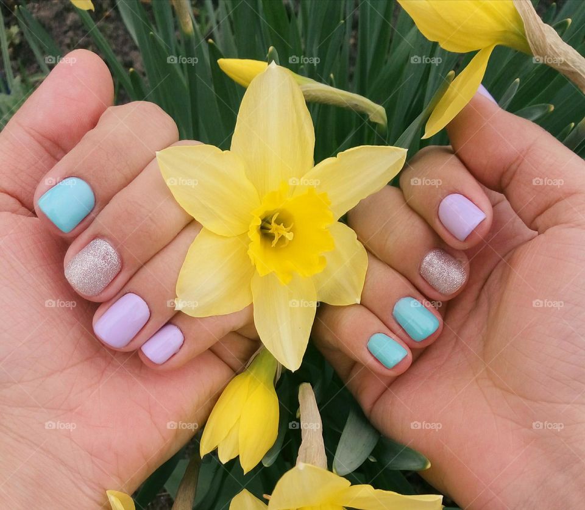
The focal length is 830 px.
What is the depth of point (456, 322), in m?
0.231
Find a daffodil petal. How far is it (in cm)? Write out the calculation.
Pixel: (274, 131)
Opposite edges: (273, 63), (273, 191)
Apparent span = 191 − 63 = 128 px
True span ≈ 3.2 cm
Depth = focal length × true span ÷ apparent span = 830 × 3.2 ÷ 128 = 20.8 cm
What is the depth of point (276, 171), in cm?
20.9
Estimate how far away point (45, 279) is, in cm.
22.3
